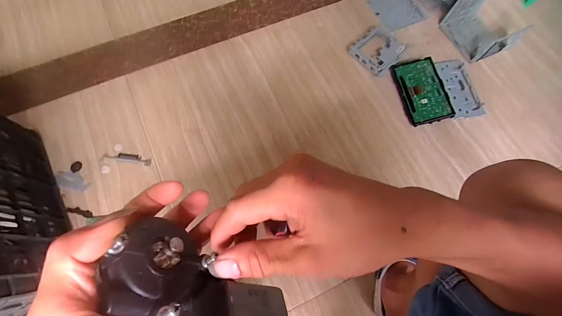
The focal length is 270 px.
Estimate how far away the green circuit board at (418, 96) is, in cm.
76.6
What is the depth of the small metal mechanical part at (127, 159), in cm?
73.9
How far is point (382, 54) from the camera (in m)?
0.802
